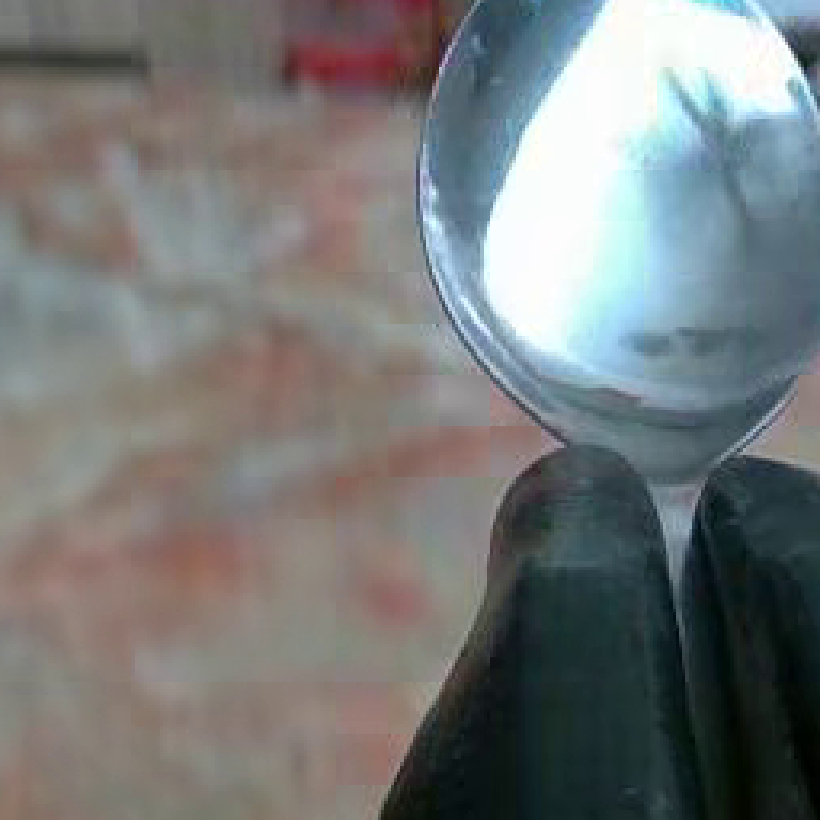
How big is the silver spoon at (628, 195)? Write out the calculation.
Actual size ~ 4.8 cm
Edge pixels: (464, 23), (800, 376)
Apparent size = sqrt((800 - 464)**2 + (376 - 23)**2) = 487 px
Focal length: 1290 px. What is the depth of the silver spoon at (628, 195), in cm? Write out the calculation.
Depth = focal length * actual size / apparent size = 1290 * 4.8 / 487 = 12.7 cm
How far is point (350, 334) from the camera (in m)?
0.491
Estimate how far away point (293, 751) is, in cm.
28.0
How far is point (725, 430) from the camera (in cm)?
12.0
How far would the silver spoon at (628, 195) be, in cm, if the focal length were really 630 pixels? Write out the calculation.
Depth = focal length * actual size / apparent size = 630 * 4.8 / 487 = 6.2 cm
